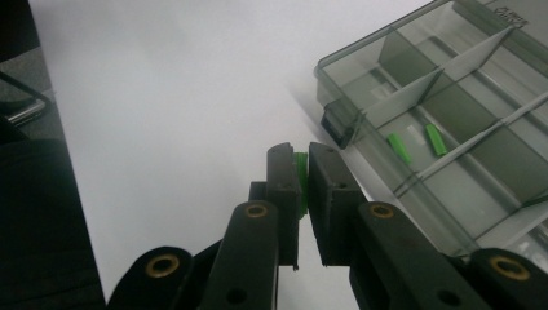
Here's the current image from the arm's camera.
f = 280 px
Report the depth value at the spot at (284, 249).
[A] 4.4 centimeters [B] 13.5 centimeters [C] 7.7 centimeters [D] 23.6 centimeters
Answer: C
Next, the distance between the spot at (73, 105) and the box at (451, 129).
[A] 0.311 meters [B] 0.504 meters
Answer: A
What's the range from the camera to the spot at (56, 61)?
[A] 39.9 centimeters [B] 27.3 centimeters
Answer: B
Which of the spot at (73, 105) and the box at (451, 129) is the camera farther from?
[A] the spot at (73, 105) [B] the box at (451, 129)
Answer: A
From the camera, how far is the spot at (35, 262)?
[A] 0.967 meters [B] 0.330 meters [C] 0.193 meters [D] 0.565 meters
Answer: C
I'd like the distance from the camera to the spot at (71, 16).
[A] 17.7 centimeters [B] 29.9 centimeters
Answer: B
